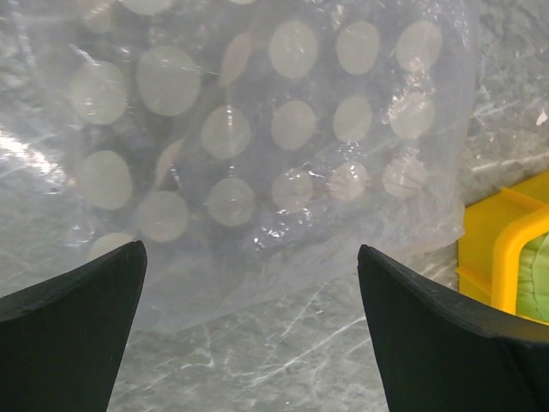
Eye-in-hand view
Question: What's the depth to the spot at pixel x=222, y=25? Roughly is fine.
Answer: 19 centimeters.

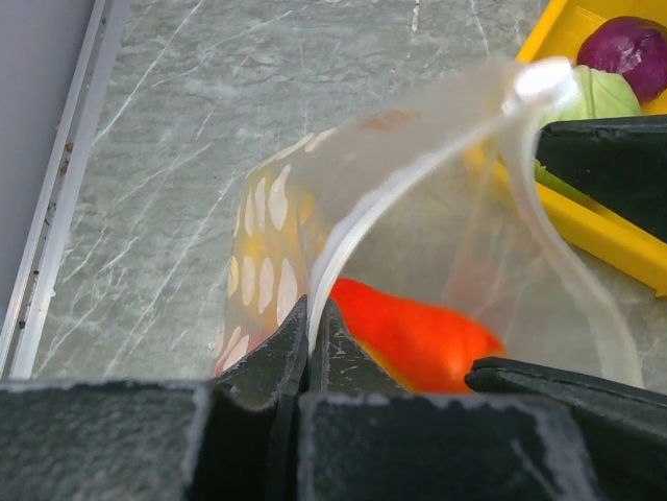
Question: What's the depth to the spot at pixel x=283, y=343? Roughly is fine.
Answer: 10 centimeters.

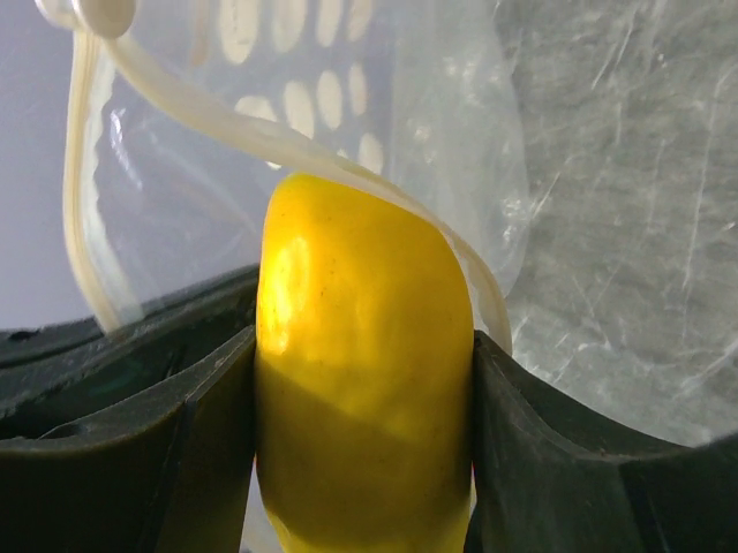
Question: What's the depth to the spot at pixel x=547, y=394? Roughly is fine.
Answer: 9 centimeters.

